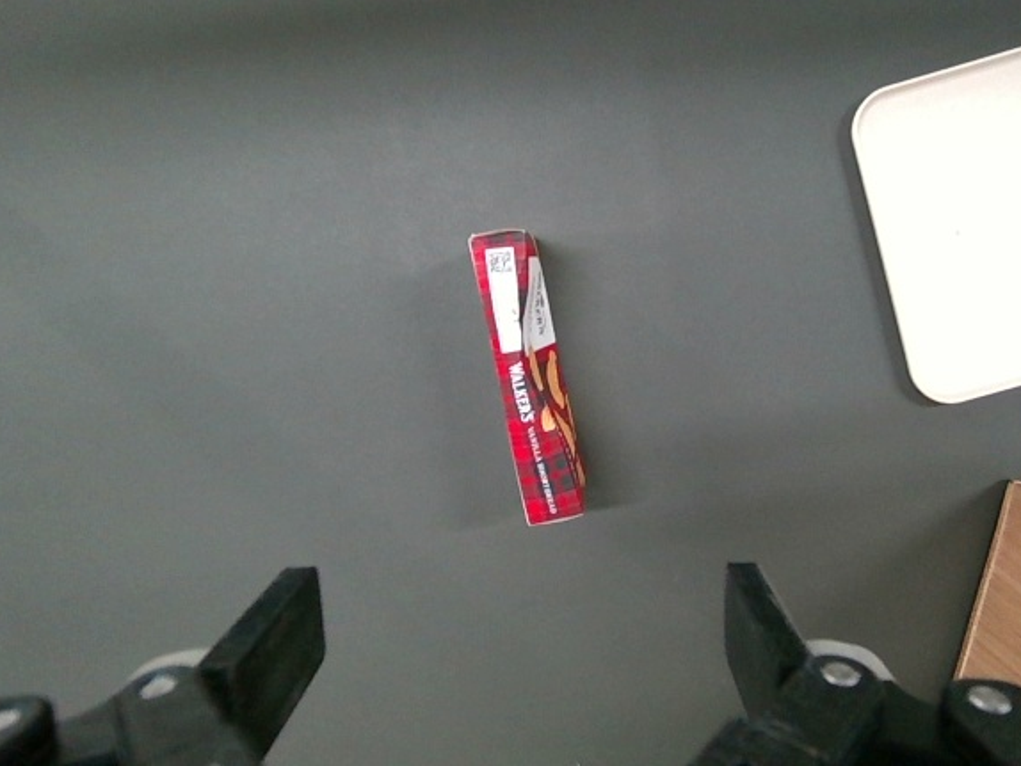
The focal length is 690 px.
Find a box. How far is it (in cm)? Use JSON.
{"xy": [506, 258], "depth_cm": 48.9}
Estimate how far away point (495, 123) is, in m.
0.57
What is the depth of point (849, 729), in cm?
9.1
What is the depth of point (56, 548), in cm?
61.8
